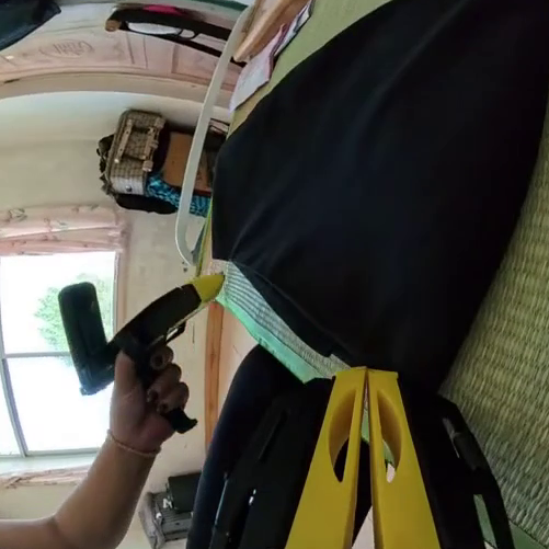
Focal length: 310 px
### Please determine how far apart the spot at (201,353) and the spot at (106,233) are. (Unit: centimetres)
Close to 136.4 cm.

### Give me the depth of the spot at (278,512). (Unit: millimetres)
The spot at (278,512) sits about 55 mm away.

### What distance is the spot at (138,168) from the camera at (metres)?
It's 1.877 m away.

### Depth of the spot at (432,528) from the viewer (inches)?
Somewhere near 1.7 in.

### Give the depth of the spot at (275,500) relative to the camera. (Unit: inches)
Estimated at 2.3 in.

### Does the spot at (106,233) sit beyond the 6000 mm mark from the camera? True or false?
False

